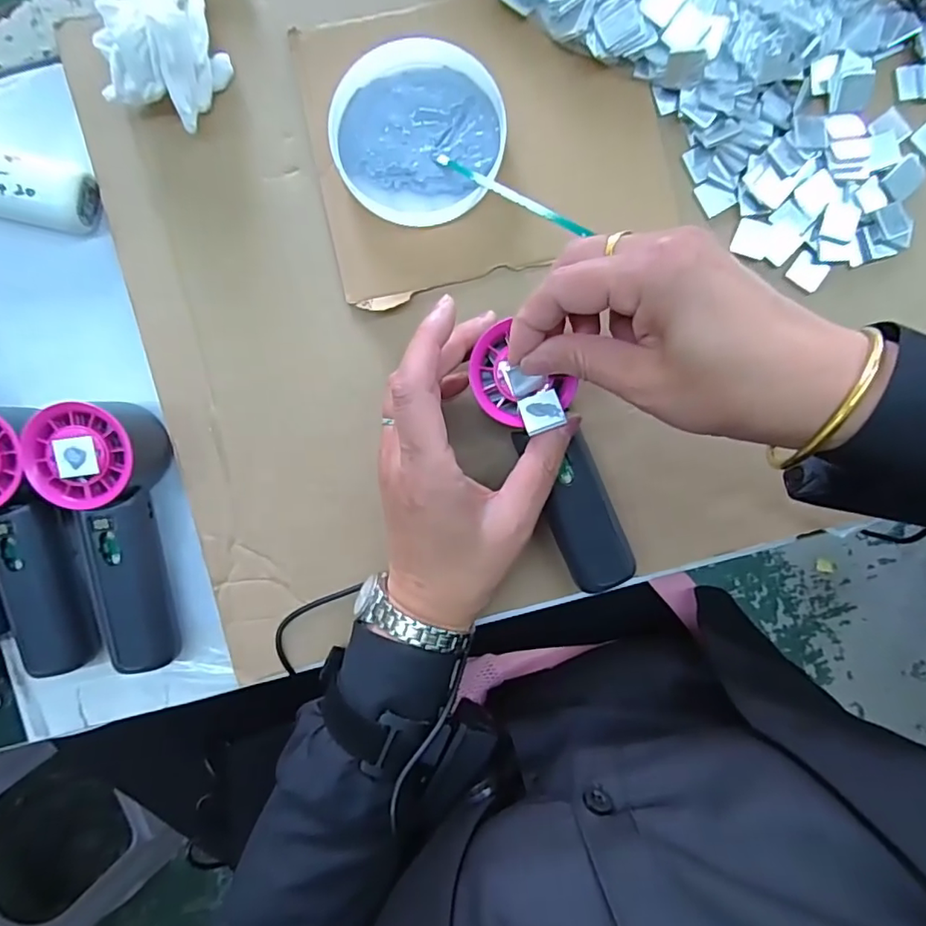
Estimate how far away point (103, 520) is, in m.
0.298
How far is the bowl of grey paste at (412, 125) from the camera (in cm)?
33.5
